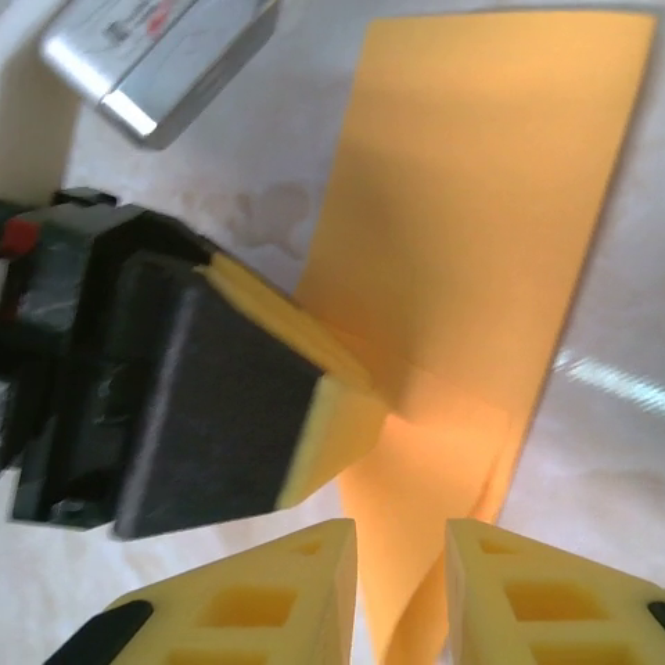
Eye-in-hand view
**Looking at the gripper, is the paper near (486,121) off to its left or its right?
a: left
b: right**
b

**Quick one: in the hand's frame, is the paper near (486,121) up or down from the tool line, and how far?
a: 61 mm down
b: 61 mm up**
b

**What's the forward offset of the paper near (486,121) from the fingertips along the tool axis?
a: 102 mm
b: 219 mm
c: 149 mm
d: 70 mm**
a

